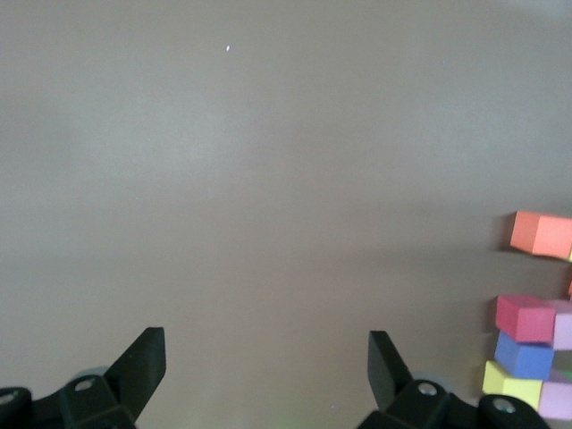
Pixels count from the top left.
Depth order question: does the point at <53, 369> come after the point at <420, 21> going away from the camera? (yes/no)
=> Yes.
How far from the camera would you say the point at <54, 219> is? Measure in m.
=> Roughly 0.631 m.
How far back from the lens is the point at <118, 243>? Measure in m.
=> Maybe 0.635 m.
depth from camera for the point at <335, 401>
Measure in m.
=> Its depth is about 0.671 m.
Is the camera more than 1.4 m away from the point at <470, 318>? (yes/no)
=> No.
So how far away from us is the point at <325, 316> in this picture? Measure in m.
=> 0.645 m from the camera.
